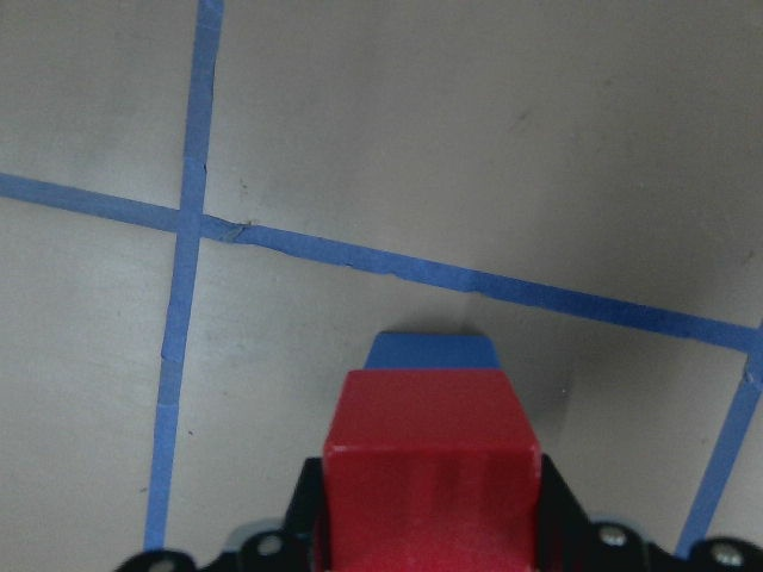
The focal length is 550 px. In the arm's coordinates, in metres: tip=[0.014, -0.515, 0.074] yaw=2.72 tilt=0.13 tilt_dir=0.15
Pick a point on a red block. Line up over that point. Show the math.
Red block: at (433, 452)
Where the gripper would land: (425, 489)
Offset right in the image ~ 0.003 m
Offset up in the image ~ 0.025 m
Image right, in the arm's axes = (cos(yaw), sin(yaw)) = (cos(2.72), sin(2.72)) = (-0.912, 0.409)
Image up, in the arm's axes = (-sin(yaw), cos(yaw)) = (-0.409, -0.912)
Move = offset right * image right + offset up * image up = 0.003 * (-0.912, 0.409) + 0.025 * (-0.409, -0.912) = (-0.013, -0.022) m
Target = tip + move = (0.014, -0.515) + (-0.013, -0.022) = (0.001, -0.537) m
Length of the move = sqrt((-0.013)**2 + (-0.022)**2) = 0.026 m
Lined up before the move (within 0.02 m)? 0.026 >= 0.02, so no
